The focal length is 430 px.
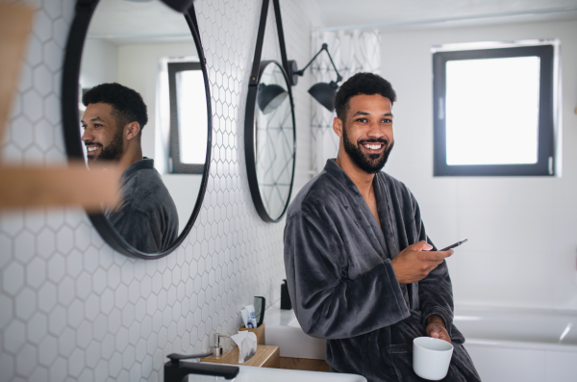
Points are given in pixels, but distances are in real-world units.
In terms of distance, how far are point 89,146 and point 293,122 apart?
1500mm

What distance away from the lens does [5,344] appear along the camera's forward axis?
61 centimetres

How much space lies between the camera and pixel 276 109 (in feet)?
6.07

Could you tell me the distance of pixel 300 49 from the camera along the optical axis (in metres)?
2.49

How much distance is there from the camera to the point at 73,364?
2.42 ft

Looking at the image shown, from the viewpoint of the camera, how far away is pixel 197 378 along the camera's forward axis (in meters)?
1.02

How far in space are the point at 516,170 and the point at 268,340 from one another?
2248mm

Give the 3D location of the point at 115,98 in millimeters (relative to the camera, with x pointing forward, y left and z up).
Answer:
(790, 320, 171)

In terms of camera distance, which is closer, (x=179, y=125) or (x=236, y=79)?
(x=179, y=125)

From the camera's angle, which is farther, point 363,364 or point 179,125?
point 363,364

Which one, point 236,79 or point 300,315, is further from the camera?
point 236,79

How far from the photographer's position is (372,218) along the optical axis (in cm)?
138

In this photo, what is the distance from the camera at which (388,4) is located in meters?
2.63

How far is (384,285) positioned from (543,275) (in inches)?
86.5

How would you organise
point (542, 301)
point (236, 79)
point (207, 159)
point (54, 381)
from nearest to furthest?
point (54, 381) → point (207, 159) → point (236, 79) → point (542, 301)

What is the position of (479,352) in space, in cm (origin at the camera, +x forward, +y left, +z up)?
(200, -90, -76)

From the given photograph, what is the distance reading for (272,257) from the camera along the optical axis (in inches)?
77.0

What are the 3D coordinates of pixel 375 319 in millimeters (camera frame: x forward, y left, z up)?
(1192, -244, -361)

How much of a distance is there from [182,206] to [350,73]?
6.26ft

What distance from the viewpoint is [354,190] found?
139cm

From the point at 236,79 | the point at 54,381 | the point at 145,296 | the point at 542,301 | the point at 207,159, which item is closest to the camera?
the point at 54,381

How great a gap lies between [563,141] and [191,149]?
2661mm

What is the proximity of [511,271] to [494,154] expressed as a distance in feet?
2.68
